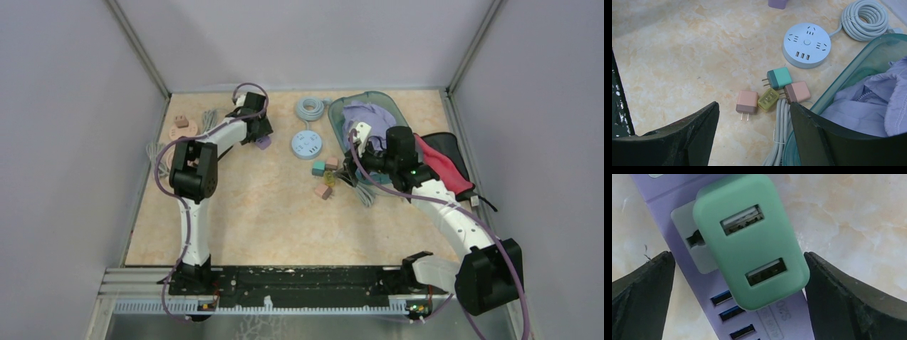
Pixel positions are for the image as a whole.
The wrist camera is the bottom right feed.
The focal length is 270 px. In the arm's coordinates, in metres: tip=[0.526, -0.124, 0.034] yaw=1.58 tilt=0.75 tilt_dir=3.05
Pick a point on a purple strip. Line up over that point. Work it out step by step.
Purple strip: pixel (666, 201)
Spot straight below the gripper: (737, 258)
Error right in the picture ≈ -0.034 m
Error up in the picture ≈ 0.032 m
Picture right, in the arm's axes = (cos(yaw), sin(yaw)) = (cos(1.58), sin(1.58)) = (-0.009, 1.000)
Picture up, in the arm's axes = (-sin(yaw), cos(yaw)) = (-1.000, -0.009)
Move = error right · picture right + error up · picture up = -0.034 · (-0.009, 1.000) + 0.032 · (-1.000, -0.009) = (-0.032, -0.034) m
Goal = tip + move = (0.526, -0.124) + (-0.032, -0.034) = (0.494, -0.158) m
Distance to move = √((-0.032)² + (-0.034)²) = 0.047 m
Lined up to begin with (within 0.02 m)? 0.047 ≥ 0.02, so no
